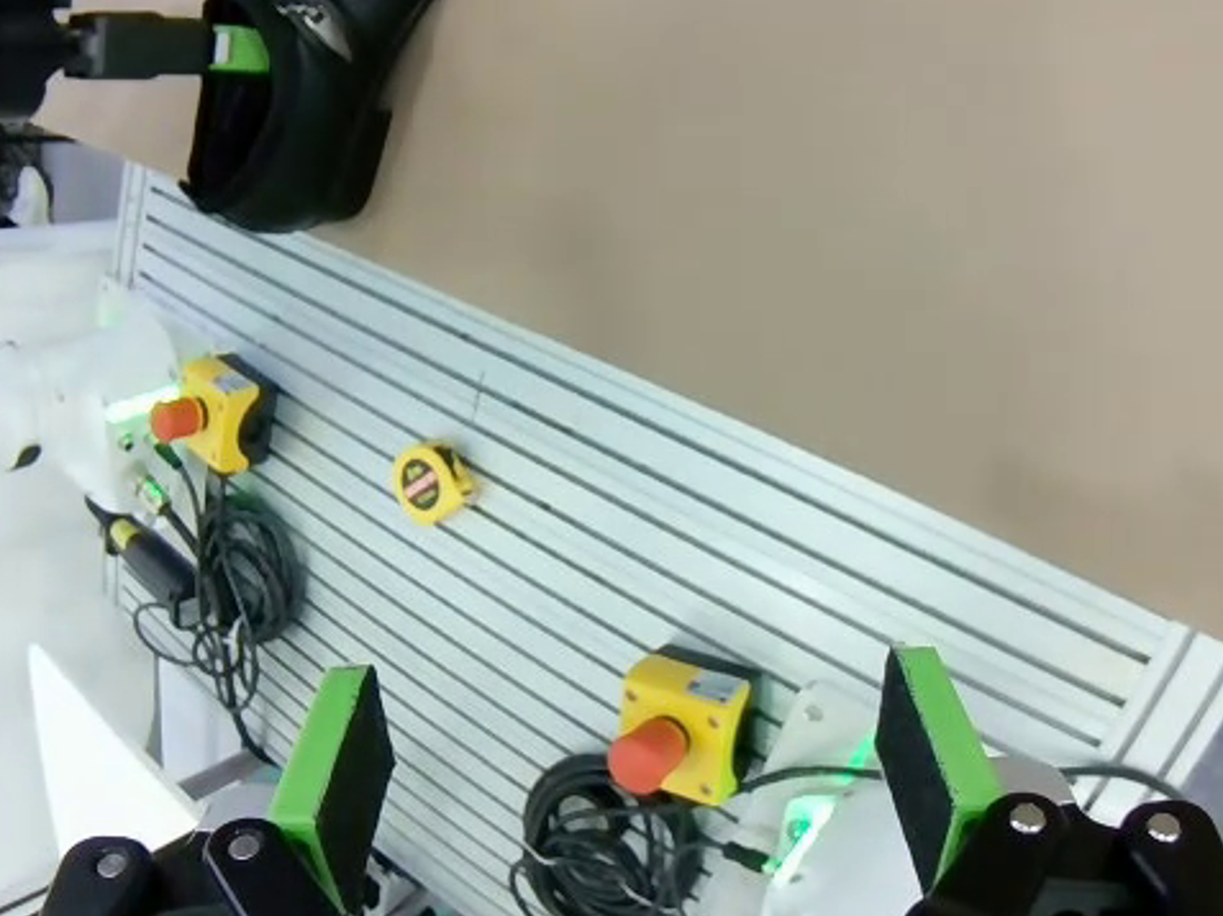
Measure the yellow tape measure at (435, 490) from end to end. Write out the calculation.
Actual size: about 5.7 cm
Edge pixels: (414, 447), (448, 516)
Size in pixels = sqrt((448 - 414)^2 + (516 - 447)^2) = 77 px
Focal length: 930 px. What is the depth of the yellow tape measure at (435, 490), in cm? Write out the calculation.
Distance from the camera = focal length * actual size / size in pixels = 930 * 5.7 / 77 = 68.8 cm
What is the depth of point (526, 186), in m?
0.444
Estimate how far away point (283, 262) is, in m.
0.759
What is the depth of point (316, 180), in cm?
45.8
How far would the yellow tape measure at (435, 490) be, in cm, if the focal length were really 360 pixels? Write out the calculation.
Distance from the camera = focal length * actual size / size in pixels = 360 * 5.7 / 77 = 26.6 cm
